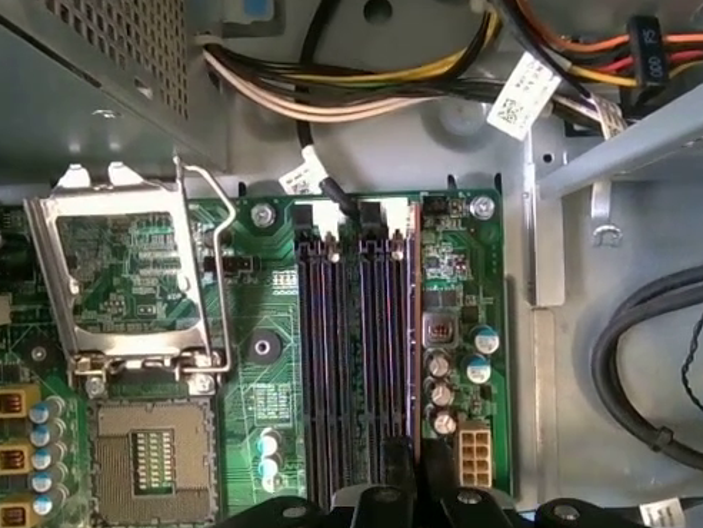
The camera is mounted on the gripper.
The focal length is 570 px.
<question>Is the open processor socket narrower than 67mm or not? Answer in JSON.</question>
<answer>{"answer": true}</answer>
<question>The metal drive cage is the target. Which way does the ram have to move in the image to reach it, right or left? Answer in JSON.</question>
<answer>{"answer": "right"}</answer>
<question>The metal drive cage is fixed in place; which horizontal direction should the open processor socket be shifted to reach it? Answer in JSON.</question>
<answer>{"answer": "right"}</answer>
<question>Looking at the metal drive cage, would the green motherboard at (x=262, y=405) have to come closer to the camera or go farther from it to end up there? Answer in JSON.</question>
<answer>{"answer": "closer"}</answer>
